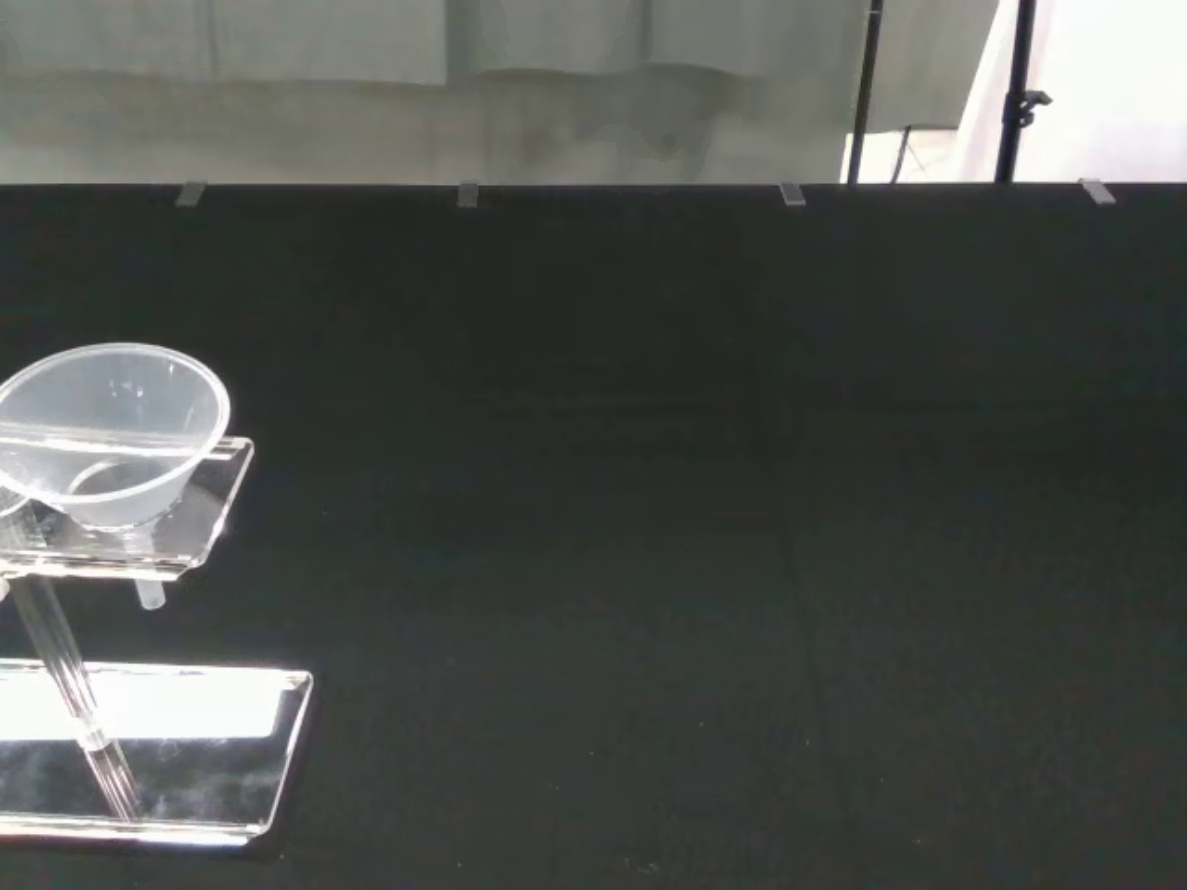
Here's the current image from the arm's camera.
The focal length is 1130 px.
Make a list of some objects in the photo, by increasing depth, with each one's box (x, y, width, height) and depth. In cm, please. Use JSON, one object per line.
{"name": "clear plastic bowl", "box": [0, 343, 230, 187], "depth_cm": 47.0}
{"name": "clear acrylic stand", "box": [0, 438, 312, 408], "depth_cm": 57.0}
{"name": "gray curtain", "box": [0, 0, 979, 182], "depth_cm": 128.4}

